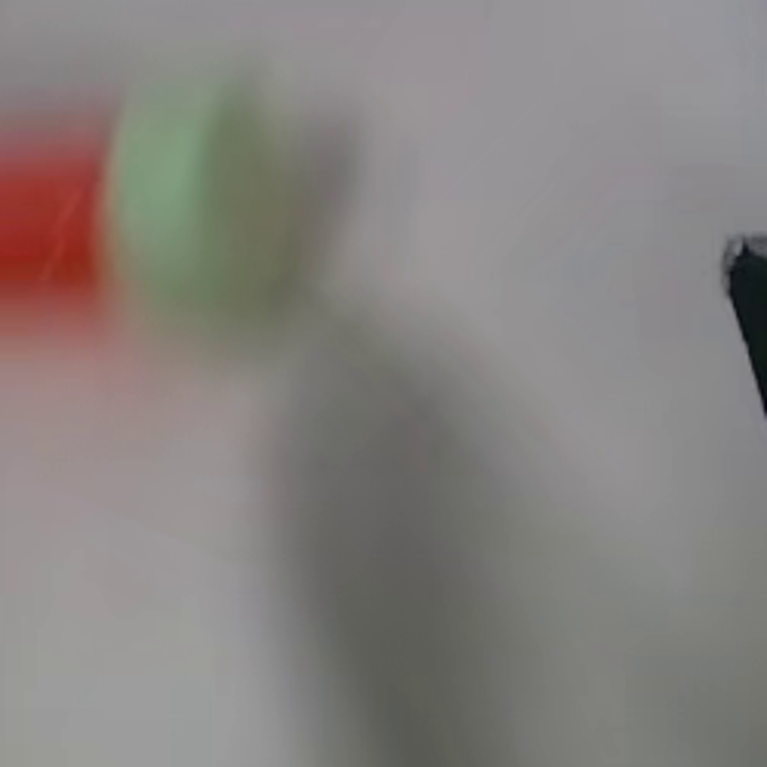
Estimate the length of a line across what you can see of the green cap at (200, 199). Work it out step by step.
Actual span ≈ 3.0 cm
Edges: (200, 84), (200, 324)
Span in the image = 324 - 84 = 240 px
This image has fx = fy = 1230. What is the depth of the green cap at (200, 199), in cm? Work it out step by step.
Depth = focal length × actual span / span in the image = 1230 × 3.0 / 240 = 15.4 cm
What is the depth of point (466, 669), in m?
0.12
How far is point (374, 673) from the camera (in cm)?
12.1
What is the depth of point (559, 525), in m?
0.12
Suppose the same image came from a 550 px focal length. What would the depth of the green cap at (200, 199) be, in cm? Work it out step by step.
Depth = focal length × actual span / span in the image = 550 × 3.0 / 240 = 6.9 cm
